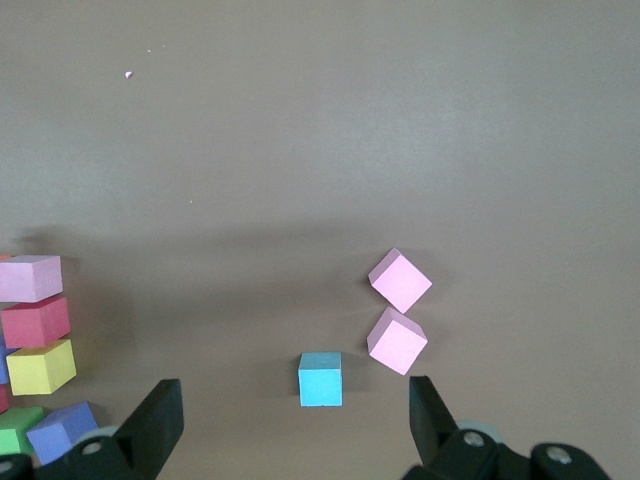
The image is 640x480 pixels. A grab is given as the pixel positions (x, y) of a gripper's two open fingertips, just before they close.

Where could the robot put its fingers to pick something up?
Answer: [[295, 377], [347, 376]]

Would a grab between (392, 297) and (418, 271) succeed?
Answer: No

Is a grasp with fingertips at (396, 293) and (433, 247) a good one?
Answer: No

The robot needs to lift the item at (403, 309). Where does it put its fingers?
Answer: [[377, 298], [421, 260]]

